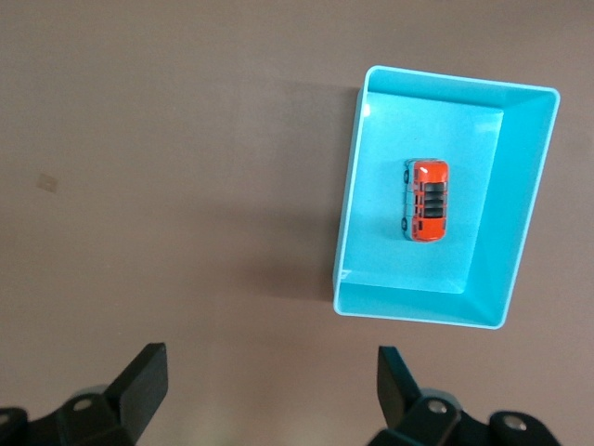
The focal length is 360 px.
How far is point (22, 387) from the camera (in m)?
0.608
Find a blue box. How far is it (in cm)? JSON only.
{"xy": [489, 127], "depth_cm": 53.9}
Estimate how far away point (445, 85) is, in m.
0.462
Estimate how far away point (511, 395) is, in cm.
62.7
